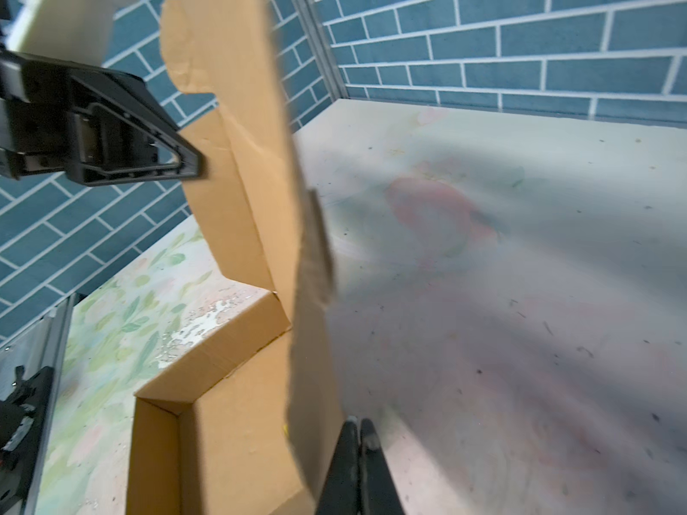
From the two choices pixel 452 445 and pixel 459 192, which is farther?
pixel 459 192

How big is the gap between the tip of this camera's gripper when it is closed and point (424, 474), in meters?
0.14

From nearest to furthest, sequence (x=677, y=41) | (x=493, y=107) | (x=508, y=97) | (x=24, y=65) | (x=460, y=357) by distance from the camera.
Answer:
(x=24, y=65)
(x=460, y=357)
(x=677, y=41)
(x=508, y=97)
(x=493, y=107)

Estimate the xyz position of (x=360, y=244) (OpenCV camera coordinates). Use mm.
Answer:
(23, -13, 357)

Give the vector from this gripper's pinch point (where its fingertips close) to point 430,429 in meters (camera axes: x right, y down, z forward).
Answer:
(0.060, 0.062, 0.110)

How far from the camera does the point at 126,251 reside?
25.57 inches

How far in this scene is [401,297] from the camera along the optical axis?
284 millimetres

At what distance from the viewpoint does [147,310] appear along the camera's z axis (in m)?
0.46

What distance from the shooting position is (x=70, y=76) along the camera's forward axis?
0.584 feet

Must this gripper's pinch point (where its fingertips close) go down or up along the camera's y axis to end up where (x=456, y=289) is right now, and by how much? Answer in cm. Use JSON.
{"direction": "up", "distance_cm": 2.6}

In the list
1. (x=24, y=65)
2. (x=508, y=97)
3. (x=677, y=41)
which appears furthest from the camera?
(x=508, y=97)

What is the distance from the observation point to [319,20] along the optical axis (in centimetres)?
66.7

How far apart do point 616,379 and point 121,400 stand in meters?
0.49

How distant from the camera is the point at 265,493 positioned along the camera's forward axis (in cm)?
22.0

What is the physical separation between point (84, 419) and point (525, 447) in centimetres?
48.0

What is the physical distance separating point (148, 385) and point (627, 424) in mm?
370

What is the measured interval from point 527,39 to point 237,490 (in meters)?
0.56

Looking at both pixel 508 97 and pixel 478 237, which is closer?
pixel 478 237

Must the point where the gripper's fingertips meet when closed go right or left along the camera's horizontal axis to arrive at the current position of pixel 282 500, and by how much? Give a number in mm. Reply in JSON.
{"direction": "left", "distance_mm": 47}

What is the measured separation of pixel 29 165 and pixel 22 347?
1.932ft

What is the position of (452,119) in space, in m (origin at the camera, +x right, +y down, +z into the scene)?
(0.171, -0.199, 0.453)

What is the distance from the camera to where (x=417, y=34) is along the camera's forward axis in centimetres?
49.2

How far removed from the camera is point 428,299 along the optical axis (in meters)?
0.27

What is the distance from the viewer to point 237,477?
9.30 inches

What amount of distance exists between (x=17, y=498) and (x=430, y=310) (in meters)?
0.48

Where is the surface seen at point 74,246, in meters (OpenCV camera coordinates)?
(-0.534, -0.020, 0.598)

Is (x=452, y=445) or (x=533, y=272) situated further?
(x=533, y=272)
